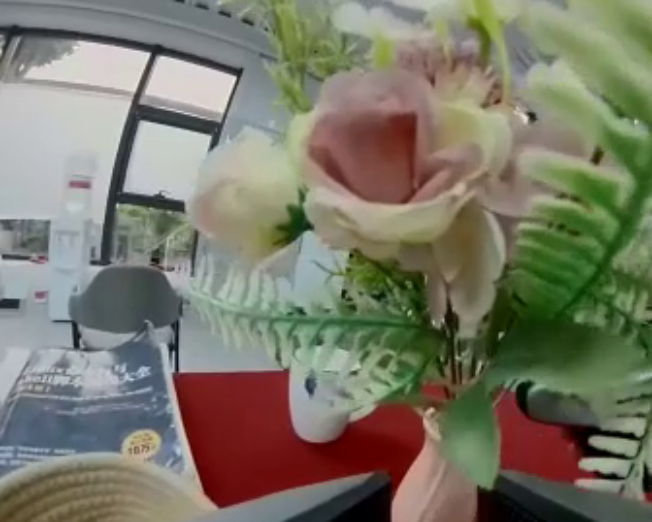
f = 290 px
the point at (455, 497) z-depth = 0.127 m
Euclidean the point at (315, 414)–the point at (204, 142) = 3.532 m
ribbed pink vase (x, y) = (435, 509)
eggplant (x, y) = can't see any eggplant
